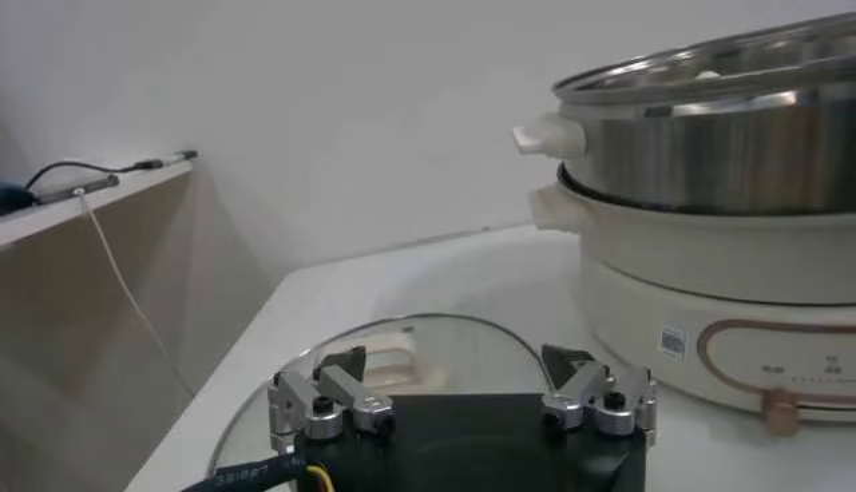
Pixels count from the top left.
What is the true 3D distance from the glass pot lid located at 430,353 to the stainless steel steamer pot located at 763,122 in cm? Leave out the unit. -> 31.6
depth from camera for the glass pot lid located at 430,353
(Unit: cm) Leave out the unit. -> 42.7
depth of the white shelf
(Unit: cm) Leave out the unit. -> 42.1
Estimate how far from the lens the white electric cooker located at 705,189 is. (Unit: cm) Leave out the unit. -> 23.9
